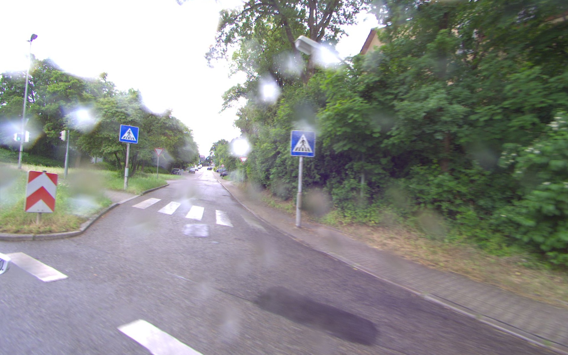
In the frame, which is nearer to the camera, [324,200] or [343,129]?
[343,129]

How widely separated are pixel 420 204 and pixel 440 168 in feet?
3.72

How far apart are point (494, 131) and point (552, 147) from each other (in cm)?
162

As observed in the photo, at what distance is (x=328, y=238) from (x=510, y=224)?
4.34m

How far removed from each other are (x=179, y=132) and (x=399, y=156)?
15107 mm

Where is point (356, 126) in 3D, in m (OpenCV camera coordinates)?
(2.16, -1.72, 8.88)

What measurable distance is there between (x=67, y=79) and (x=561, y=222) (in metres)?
49.4

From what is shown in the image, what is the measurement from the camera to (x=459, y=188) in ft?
25.2

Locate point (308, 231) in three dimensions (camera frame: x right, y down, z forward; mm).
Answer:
(745, 1429, 9446)

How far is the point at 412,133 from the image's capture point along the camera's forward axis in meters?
7.59

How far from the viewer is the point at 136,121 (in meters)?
16.6

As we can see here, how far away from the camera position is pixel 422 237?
313 inches

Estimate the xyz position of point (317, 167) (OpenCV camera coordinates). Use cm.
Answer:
(132, -71, 1176)

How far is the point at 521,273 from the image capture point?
5.82 meters

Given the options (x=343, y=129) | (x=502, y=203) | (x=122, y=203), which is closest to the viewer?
(x=502, y=203)

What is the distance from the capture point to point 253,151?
2111 centimetres

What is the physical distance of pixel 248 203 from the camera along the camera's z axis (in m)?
17.0

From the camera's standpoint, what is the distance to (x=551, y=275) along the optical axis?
562 centimetres

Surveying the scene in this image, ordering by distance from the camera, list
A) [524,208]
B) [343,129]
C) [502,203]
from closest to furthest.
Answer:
[524,208]
[502,203]
[343,129]

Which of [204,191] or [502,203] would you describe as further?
[204,191]

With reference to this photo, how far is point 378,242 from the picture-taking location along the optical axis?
26.1 feet

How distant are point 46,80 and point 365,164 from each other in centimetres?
4587

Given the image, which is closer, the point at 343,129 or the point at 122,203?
the point at 343,129
